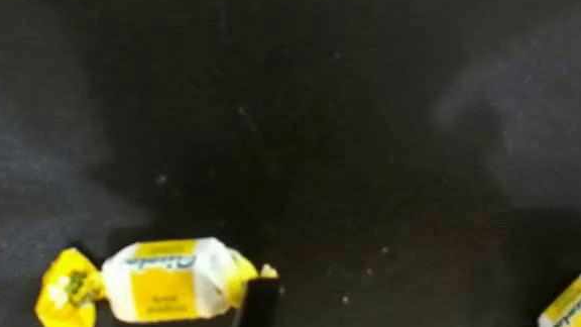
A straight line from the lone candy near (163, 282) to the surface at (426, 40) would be 77 mm long.
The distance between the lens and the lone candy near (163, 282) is 154 mm.
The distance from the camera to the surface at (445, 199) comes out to 172 mm.
